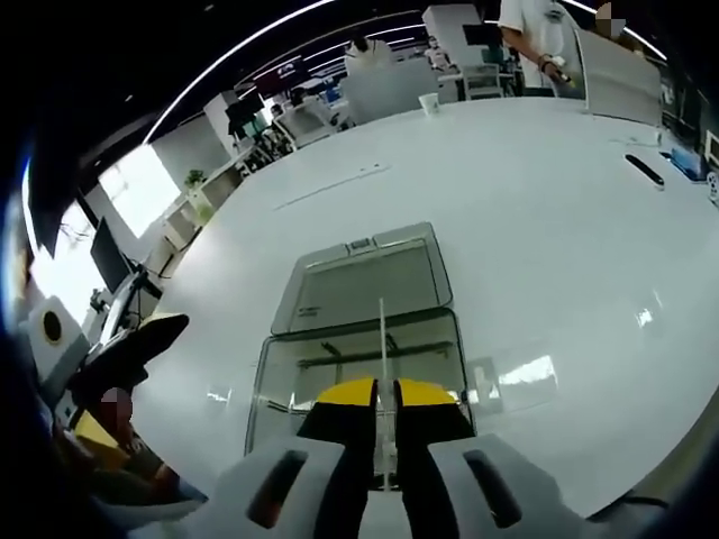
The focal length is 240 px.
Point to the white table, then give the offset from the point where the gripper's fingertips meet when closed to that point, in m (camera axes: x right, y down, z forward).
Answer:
(539, 202), offset (0.204, -0.149, 0.126)

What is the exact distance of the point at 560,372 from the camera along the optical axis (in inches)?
5.17

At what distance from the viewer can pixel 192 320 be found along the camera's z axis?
34.5cm

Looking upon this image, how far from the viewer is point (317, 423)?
6.7 centimetres

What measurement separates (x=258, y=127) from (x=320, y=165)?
357.4 centimetres

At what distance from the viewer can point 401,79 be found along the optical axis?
2.818ft

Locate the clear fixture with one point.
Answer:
(365, 326)

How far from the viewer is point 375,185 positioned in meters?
0.415

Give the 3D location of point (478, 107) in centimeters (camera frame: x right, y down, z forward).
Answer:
(37.1, -62.1, 66.9)

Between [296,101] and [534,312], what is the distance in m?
2.326

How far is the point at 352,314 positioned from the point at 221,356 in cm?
21.6

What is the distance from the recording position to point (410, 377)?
0.176 m

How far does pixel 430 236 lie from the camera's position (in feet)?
0.781

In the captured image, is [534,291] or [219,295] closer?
[534,291]

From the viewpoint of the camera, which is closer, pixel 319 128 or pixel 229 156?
pixel 319 128

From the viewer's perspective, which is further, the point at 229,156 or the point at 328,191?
the point at 229,156

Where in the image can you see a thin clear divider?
(382, 371)

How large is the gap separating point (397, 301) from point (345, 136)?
0.857 m

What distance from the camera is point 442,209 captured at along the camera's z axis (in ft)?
1.003

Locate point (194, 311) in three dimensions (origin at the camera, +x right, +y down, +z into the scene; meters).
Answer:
(-0.364, 0.077, 0.360)
